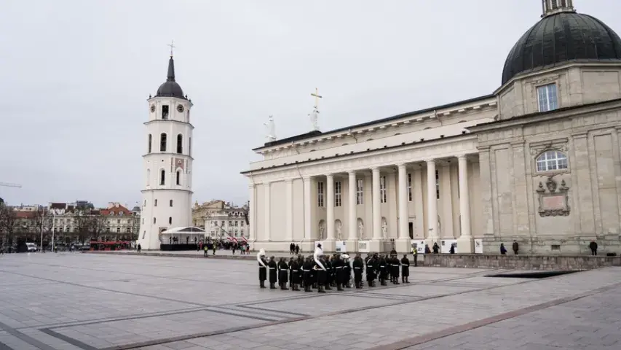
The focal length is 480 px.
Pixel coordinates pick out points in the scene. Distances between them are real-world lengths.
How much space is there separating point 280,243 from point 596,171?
34534 millimetres

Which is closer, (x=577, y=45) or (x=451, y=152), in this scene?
(x=577, y=45)

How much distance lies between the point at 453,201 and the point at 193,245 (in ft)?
161

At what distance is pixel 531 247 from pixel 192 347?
2642 centimetres

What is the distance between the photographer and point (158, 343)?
8.48 meters

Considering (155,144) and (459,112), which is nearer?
(459,112)

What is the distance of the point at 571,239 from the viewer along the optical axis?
2820 centimetres

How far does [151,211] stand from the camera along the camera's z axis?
257 ft

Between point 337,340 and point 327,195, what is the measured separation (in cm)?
4196

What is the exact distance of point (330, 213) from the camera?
49906 mm

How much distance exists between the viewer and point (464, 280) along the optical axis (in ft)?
66.2

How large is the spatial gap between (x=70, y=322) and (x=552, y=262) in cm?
2230

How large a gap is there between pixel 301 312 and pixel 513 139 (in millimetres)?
23968

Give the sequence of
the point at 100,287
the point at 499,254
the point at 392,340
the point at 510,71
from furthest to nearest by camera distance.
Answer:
the point at 510,71 > the point at 499,254 > the point at 100,287 > the point at 392,340

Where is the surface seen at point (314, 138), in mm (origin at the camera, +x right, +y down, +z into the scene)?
(522, -4395, 57500)

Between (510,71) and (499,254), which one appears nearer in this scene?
(499,254)

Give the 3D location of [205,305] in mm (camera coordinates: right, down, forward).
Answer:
(-2987, 3702, 13703)

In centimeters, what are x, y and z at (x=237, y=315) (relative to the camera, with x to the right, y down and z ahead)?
(-178, 343, 1178)

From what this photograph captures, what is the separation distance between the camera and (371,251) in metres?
44.7

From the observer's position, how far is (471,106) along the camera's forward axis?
43281 millimetres

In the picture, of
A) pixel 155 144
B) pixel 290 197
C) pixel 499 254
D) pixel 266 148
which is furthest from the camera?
pixel 155 144

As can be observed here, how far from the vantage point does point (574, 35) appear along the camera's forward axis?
30844mm

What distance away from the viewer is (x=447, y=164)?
4366 cm
